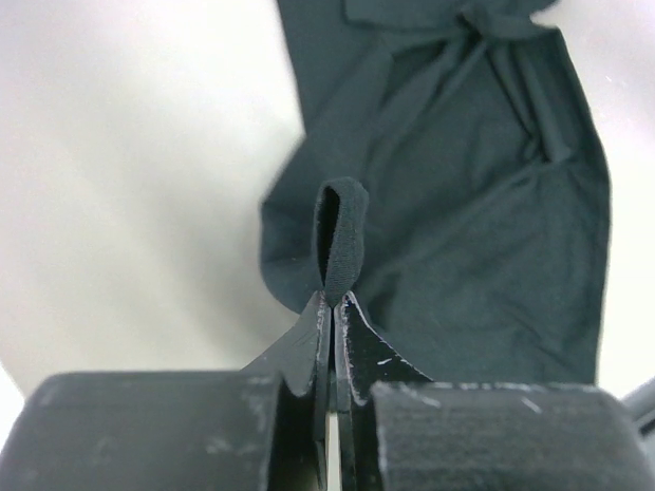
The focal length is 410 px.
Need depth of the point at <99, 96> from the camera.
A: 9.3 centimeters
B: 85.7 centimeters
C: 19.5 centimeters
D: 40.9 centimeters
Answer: D: 40.9 centimeters
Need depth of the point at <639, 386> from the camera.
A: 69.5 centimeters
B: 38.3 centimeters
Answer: B: 38.3 centimeters
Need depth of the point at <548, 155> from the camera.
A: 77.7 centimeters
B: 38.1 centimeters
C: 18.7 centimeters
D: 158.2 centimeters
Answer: B: 38.1 centimeters
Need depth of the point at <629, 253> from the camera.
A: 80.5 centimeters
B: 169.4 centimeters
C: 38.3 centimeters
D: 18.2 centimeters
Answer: C: 38.3 centimeters
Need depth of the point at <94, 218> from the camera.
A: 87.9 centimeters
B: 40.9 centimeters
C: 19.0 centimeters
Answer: B: 40.9 centimeters
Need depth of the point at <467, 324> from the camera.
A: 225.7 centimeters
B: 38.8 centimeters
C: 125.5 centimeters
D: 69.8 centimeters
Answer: B: 38.8 centimeters
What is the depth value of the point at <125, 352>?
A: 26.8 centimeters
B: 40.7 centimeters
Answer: B: 40.7 centimeters
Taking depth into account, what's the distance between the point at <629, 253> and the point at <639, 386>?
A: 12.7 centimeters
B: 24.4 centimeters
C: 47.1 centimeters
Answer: A: 12.7 centimeters
